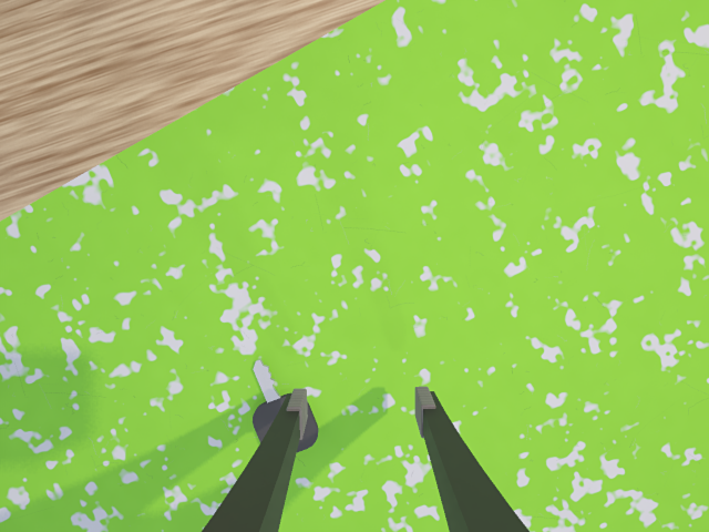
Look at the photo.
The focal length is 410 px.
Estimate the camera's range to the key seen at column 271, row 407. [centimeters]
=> around 18.8 centimeters
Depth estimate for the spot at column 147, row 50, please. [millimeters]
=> around 175 millimeters
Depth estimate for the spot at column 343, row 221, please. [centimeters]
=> around 18.3 centimeters
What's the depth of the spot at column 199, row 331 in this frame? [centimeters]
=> around 18.7 centimeters
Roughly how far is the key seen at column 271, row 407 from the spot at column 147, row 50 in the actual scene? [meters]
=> around 0.165 meters
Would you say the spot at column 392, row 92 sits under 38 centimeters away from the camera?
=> yes
